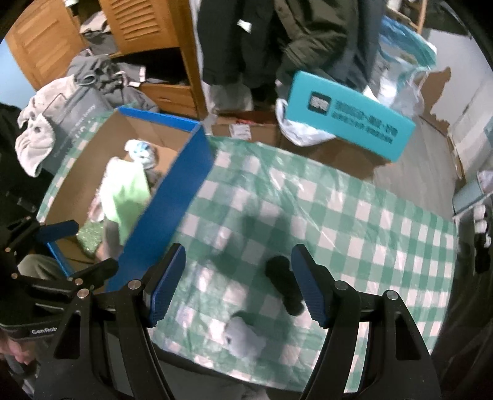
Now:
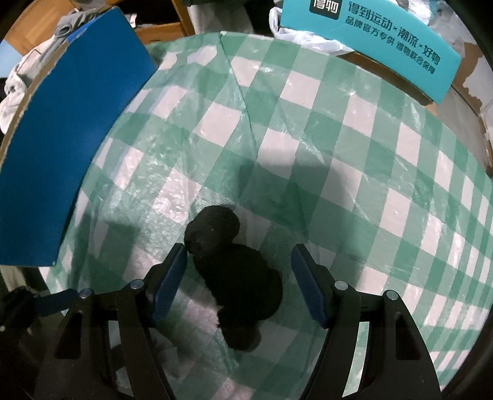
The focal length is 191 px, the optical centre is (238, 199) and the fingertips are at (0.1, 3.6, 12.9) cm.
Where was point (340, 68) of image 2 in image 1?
[327, 174]
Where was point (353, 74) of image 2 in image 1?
[334, 177]
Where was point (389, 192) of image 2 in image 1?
[351, 238]
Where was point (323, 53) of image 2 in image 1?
[319, 164]
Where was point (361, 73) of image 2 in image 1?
[339, 175]
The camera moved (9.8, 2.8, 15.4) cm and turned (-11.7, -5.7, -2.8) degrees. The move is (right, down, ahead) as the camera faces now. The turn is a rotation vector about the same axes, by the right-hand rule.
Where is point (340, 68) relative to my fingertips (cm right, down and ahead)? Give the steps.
Match in image 1: (327, 174)
Lens distortion: too large to triangulate
Estimated depth ≈ 13.3 cm
Right of the camera ≈ 9.9 cm
Down from the camera ≈ -12.7 cm
From the fingertips = (right, down, depth) - fingertips = (9.9, -12.7, 13.3) - (0.1, 3.6, 12.9) = (9.8, -16.3, 0.4) cm
If I closed now, would that point be between the fingertips? no
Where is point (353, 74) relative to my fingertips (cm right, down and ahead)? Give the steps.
Match in image 1: (334, 177)
Lens distortion: too large to triangulate
Estimated depth ≈ 12.9 cm
Right of the camera ≈ 11.0 cm
Down from the camera ≈ -12.0 cm
From the fingertips = (right, down, depth) - fingertips = (11.0, -12.0, 12.9) - (0.1, 3.6, 12.9) = (10.9, -15.6, 0.0) cm
If I closed now, would that point be between the fingertips? no
